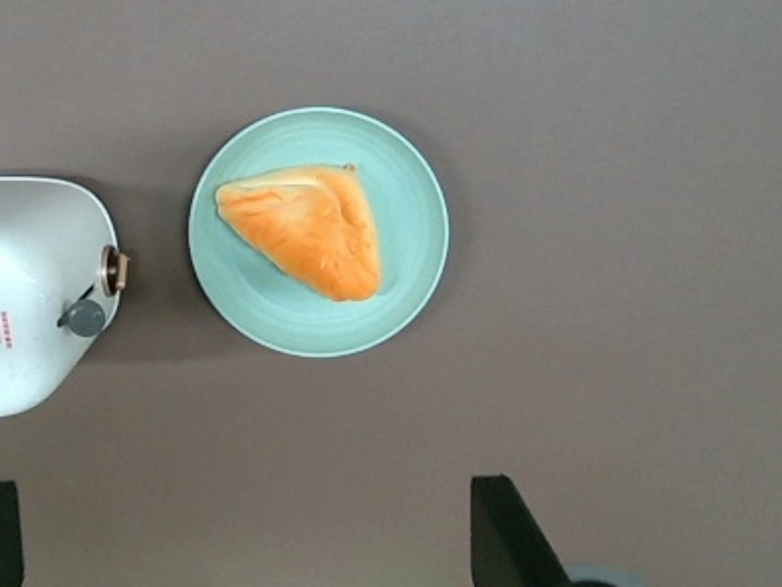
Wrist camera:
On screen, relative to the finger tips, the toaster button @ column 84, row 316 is higher.
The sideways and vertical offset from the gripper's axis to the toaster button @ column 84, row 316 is 12.8 centimetres to the left and 5.6 centimetres down.
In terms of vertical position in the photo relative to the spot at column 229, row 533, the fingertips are further up.
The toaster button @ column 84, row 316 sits 35.1 centimetres from the gripper's fingertips.
